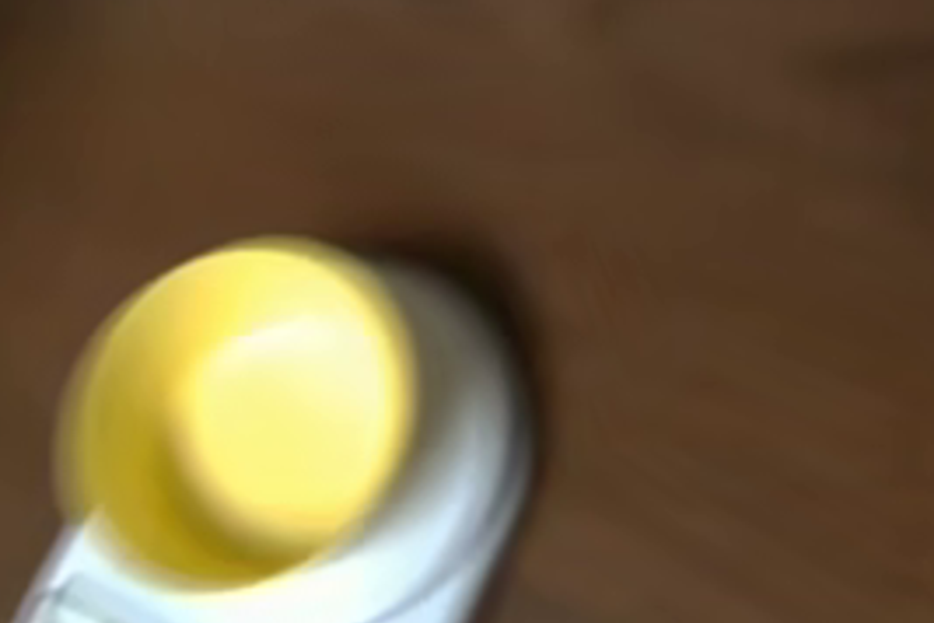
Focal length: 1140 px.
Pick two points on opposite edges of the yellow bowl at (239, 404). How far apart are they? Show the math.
True size ≈ 12.4 cm
Opposite edges: (137, 562), (349, 258)
Apparent size = √((349 - 137)² + (562 - 258)²) = 371 px
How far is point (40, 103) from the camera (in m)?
0.574
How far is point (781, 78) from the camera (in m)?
0.495
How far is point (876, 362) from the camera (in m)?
0.431
